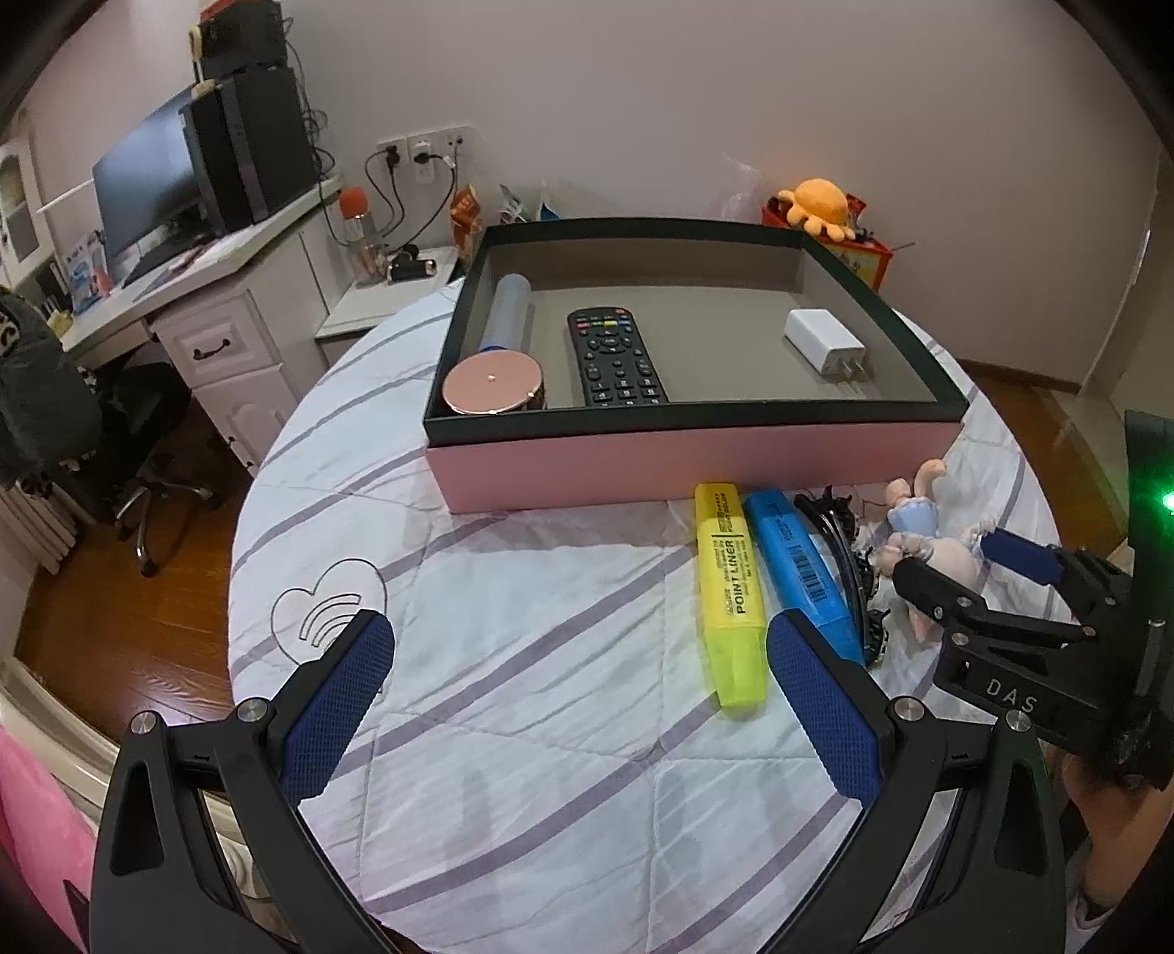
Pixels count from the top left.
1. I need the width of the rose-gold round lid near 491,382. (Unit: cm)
Approx. 4.3 cm.
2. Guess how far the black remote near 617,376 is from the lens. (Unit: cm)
Approx. 24.2 cm.
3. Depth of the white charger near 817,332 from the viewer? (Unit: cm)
Approx. 26.1 cm.
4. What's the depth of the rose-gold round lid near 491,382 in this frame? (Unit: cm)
Approx. 18.8 cm.
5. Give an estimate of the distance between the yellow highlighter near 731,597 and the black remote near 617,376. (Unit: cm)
Approx. 13.3 cm.
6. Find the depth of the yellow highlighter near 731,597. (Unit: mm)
Approx. 167 mm.
